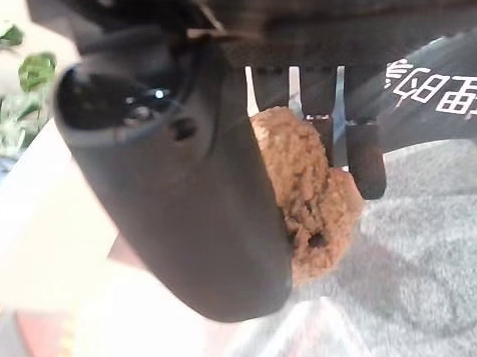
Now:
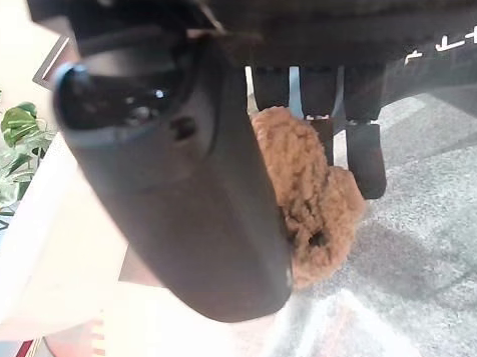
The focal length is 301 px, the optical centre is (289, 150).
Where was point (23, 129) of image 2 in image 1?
[40, 76]
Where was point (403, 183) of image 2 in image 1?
[411, 217]
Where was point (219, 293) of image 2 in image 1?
on the gripper
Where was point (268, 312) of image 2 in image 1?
on the gripper
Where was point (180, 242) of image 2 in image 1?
on the gripper
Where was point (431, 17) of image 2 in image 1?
on the gripper
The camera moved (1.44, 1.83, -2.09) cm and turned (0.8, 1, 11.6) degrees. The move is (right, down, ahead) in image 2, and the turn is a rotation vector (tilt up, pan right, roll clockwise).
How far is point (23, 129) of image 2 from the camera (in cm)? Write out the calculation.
Same point in image 1: (40, 76)
Lens distortion: small
Without the rotation = (40, 76) rotated by (-0.8, -1, -11.6) degrees = (22, 132)
Shift in y = 132 - 129 = 3 px, too small to triangulate
Depth ≈ 117.2 cm
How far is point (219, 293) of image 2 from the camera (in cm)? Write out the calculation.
Same point in image 1: it moves with the camera, so can't triangulate
Depth ≈ 7.3 cm
